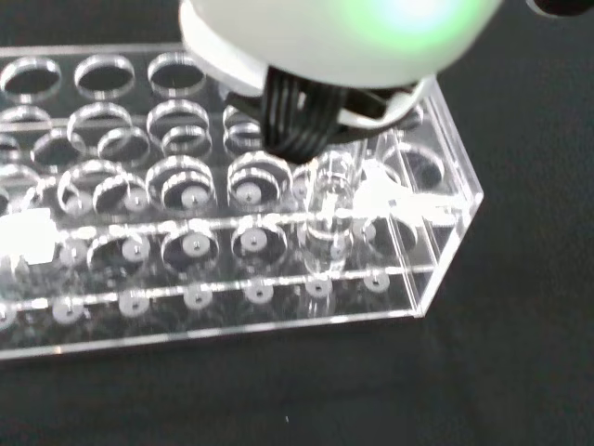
Q1. Between the point at (77, 411) and the rack at (187, 279), what's the distance? Roughly is fine. Reply in plain English.
A1. The distance is about 6 centimeters.

Q2. Which one is less deep in the scene, the rack at (187, 279) or the point at (175, 74)? Reply in plain English.
A2. The rack at (187, 279) is nearer the lens.

Q3. Along the viewing direction, how far away is the point at (219, 378)? Roughly is fine. Reply in plain English.
A3. Somewhere near 21 centimeters.

Q4. Depth reading at the point at (511, 408)? Roughly is fine. Reply in plain English.
A4. Looks like 21 centimeters.

